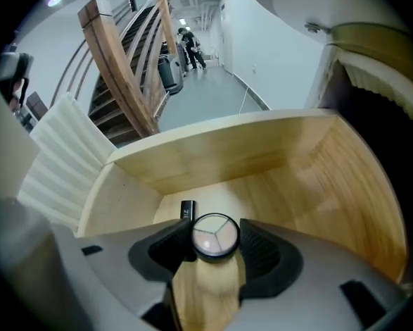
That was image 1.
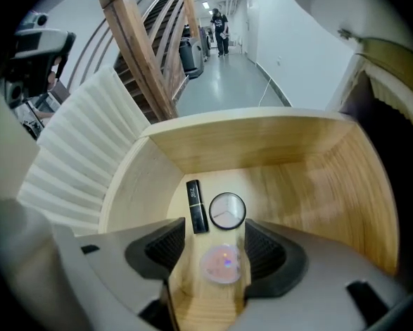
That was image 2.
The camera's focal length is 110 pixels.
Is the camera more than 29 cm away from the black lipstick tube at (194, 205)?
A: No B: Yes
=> A
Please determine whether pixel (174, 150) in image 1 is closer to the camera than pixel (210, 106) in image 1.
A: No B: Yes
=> B
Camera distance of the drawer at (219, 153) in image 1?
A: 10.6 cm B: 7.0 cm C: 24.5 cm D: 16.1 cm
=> A
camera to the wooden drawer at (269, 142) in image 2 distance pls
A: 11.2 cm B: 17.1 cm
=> A
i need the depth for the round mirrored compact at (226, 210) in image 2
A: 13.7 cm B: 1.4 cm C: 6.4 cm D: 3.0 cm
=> A
